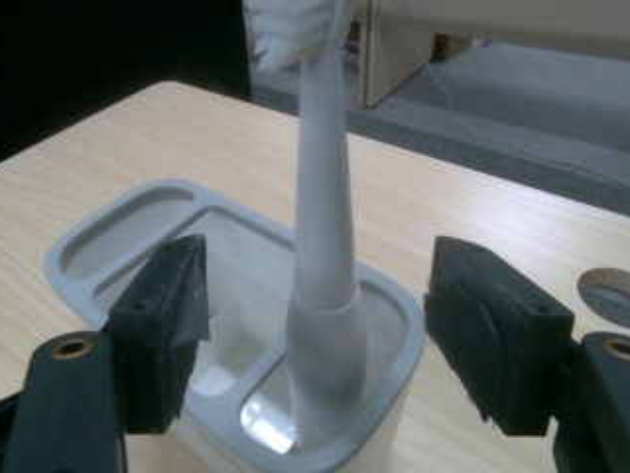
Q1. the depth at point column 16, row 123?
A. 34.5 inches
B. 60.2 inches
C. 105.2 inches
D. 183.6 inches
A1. A

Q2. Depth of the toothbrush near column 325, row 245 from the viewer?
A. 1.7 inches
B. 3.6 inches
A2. B

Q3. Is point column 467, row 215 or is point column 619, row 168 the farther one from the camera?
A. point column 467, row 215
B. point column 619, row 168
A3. B

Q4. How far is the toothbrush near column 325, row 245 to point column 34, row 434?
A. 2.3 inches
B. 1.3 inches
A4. A

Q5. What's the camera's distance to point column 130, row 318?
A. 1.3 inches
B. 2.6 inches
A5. B

